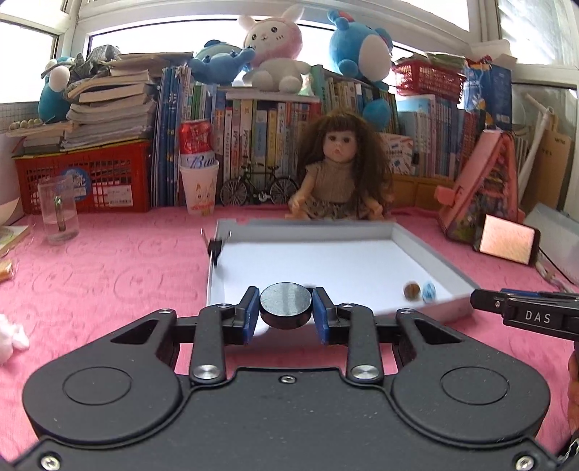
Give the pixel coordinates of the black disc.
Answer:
(286, 303)

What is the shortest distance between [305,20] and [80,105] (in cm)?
61.5

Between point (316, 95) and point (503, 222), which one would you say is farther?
point (316, 95)

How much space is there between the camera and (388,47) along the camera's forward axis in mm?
583

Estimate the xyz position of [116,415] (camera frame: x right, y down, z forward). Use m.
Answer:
(-0.036, 0.039, 0.038)

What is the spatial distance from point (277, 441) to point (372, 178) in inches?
20.26

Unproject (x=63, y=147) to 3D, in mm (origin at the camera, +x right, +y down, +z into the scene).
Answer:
(-482, -174, 409)

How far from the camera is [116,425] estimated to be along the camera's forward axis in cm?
3.5

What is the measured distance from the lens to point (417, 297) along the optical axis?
0.294 m

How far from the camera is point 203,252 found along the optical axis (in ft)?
1.206

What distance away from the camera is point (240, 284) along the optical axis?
0.980 ft

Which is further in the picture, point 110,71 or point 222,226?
point 110,71

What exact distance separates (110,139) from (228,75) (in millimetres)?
289

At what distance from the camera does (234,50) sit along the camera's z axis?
1.701ft

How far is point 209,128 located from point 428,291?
1.432ft

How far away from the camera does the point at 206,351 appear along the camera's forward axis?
2.72 inches

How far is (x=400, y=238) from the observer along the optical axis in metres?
0.432

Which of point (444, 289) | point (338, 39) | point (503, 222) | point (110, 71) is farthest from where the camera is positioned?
point (338, 39)
